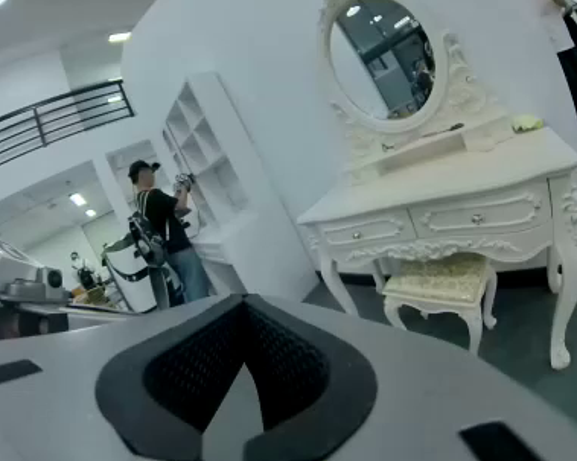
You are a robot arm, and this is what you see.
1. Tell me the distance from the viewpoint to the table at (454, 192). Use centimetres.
Approx. 56.9 cm
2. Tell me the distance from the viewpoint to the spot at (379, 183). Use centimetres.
Approx. 93.3 cm
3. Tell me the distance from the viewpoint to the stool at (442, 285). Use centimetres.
Approx. 74.7 cm
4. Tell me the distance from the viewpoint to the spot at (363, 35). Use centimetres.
Approx. 75.1 cm
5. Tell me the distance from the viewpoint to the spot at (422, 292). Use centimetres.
Approx. 78.4 cm
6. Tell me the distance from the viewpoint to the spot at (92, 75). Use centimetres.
Approx. 251.3 cm
